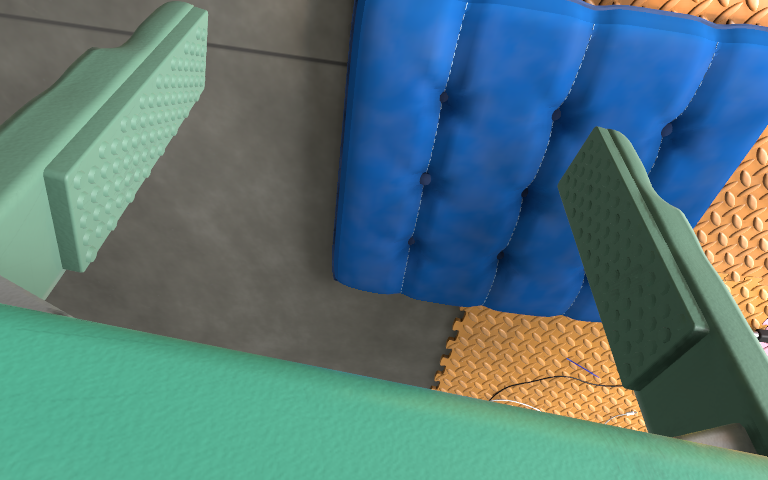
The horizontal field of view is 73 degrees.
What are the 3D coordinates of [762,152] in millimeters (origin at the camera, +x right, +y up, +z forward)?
(550, 127, 751)

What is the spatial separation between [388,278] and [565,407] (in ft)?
2.144

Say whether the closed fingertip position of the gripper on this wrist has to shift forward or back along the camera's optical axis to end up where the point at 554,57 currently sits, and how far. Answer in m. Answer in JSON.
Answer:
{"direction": "forward", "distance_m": 0.470}

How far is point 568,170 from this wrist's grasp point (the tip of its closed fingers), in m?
0.053

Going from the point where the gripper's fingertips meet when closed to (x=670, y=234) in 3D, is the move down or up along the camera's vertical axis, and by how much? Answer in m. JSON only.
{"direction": "down", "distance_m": 0.035}

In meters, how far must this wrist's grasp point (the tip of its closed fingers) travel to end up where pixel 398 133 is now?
0.567

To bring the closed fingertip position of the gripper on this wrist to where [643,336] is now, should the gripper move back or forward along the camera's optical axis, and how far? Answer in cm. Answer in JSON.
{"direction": "back", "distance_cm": 3.8}

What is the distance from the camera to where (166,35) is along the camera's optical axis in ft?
0.367

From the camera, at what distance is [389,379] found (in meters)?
1.222

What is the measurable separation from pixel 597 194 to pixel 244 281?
94.2 centimetres

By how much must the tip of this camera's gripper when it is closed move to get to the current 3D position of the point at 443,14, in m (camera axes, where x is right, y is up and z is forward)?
(0.064, 0.223, 0.454)

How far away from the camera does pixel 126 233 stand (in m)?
0.937

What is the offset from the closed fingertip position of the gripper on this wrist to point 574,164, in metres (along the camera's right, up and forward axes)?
(0.050, -0.015, 0.006)

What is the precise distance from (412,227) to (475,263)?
0.124 metres

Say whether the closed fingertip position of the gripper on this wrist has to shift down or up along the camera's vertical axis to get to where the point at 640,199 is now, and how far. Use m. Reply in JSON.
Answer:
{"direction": "down", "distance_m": 0.027}

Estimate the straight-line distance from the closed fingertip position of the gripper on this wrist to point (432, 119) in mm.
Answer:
567

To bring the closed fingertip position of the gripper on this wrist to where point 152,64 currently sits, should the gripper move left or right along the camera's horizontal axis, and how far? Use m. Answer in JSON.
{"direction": "left", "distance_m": 0.051}

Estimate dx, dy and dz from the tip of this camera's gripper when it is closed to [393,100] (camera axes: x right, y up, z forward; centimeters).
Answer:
(0.8, 14.4, 52.6)

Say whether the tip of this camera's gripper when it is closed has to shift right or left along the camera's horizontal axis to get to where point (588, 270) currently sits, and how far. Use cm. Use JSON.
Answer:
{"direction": "right", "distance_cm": 4.6}

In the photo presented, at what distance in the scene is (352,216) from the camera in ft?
2.671
